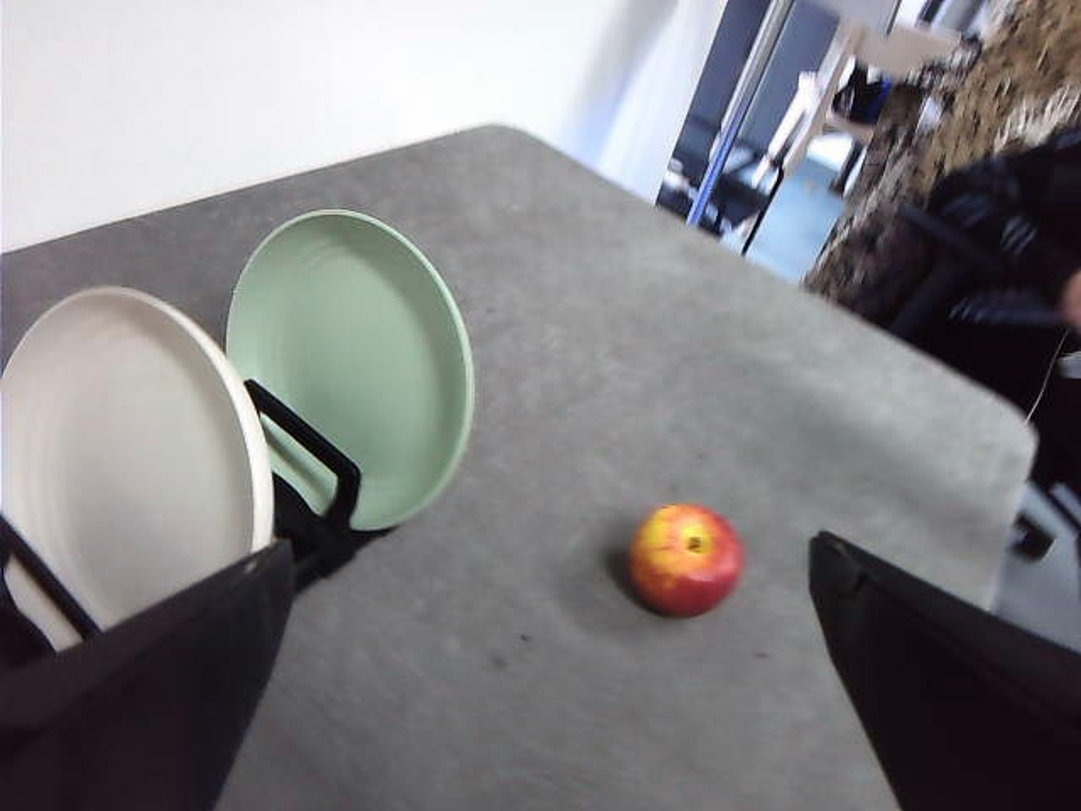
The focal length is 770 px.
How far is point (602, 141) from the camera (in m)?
1.34
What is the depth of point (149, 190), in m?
0.71
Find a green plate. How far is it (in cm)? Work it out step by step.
Pixel: (347, 325)
Endpoints: (272, 234), (450, 474)
Size in the image = √((450 − 272)² + (474 − 234)²) = 299 px
Physical size ≈ 19.2 cm
Distance = focal length × physical size ÷ size in the image = 770 × 19.2 ÷ 299 = 49.4 cm
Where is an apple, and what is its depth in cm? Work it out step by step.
Pixel: (684, 549)
Endpoints: (630, 560), (742, 560)
Size in the image = 742 − 630 = 112 px
Physical size ≈ 7.3 cm
Distance = focal length × physical size ÷ size in the image = 770 × 7.3 ÷ 112 = 50.2 cm
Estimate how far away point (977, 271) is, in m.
1.36
